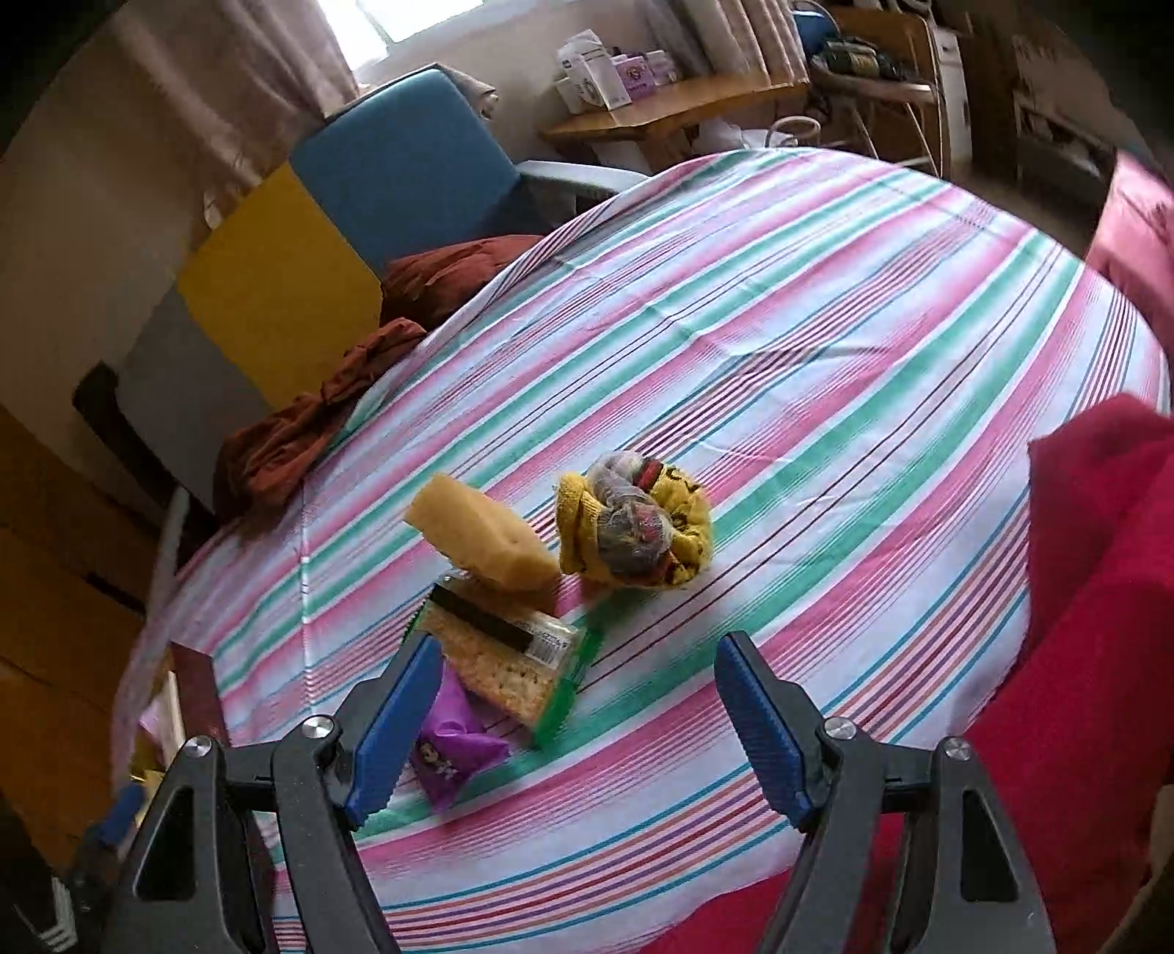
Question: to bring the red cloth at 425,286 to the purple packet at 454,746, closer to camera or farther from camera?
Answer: closer

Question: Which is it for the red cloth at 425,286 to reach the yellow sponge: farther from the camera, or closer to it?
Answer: closer

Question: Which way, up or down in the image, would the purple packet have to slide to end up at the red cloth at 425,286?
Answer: up

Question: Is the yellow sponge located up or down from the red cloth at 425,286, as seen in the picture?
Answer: down

